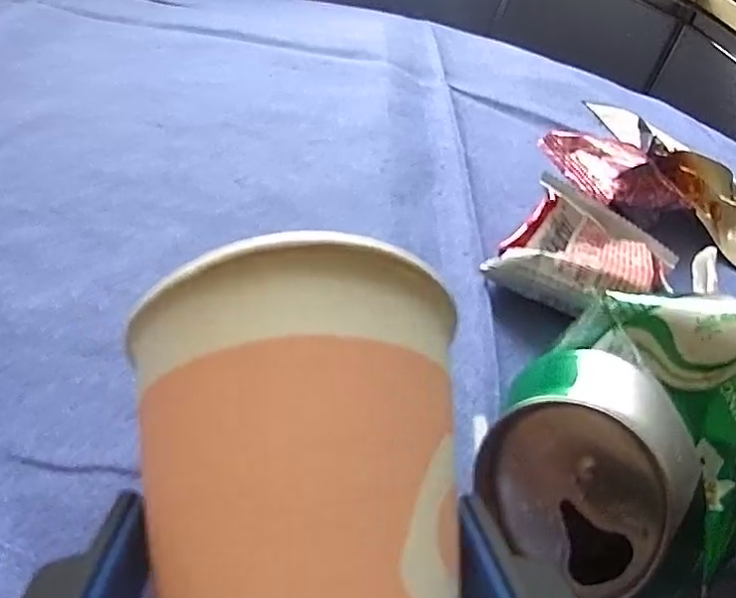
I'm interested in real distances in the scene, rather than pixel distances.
* **point x=194, y=332 to point x=663, y=222 straight line:** 11.4 in
* **camera range gap point x=459, y=339 over point x=615, y=397:** 2.8 in
* **excess range of point x=615, y=65 relative to point x=391, y=259:** 30.2 in
* **deeper object, point x=194, y=332 vs point x=663, y=222:** point x=663, y=222
* **d(point x=391, y=259, point x=615, y=397):** 2.4 in
* **distance from camera to point x=395, y=338:** 3.9 in
